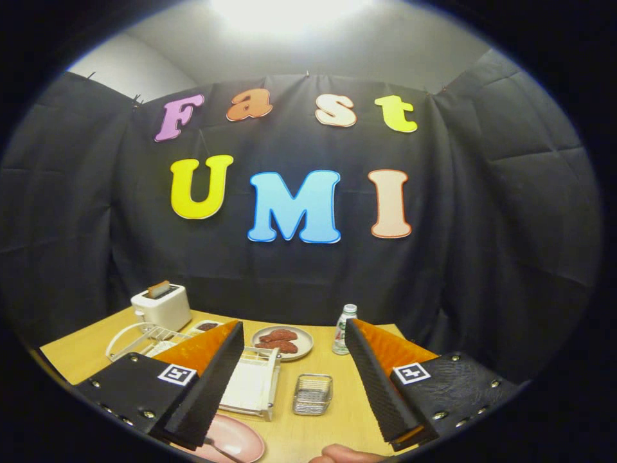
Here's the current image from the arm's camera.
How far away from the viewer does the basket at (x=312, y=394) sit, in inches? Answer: 13.4 in.
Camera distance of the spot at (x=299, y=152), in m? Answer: Roughly 0.770 m from the viewpoint.
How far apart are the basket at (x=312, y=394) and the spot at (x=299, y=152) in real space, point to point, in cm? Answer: I'd say 89.0 cm.
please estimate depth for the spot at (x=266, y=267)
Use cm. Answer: Around 77.0 cm.
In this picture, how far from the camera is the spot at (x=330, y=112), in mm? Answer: It's about 776 mm away.
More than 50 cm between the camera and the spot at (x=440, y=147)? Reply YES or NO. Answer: YES
